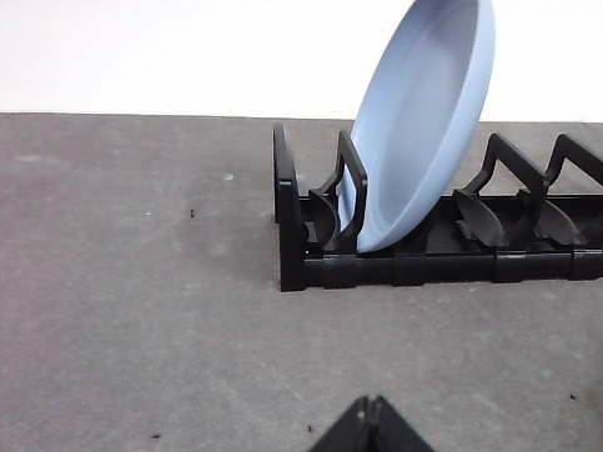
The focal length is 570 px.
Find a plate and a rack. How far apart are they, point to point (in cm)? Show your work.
Plate: at (417, 119), depth ~ 42.0 cm
Rack: at (531, 234), depth ~ 41.3 cm
Offset across the image ~ 11.9 cm
Depth offset = 42.0 - 41.3 = 0.7 cm
Distance = sqrt(offset across the image**2 + depth offset**2) = sqrt(11.9**2 + 0.7**2) = 11.9 cm
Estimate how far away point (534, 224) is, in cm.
39.7
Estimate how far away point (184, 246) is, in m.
0.417
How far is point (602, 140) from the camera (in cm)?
70.7
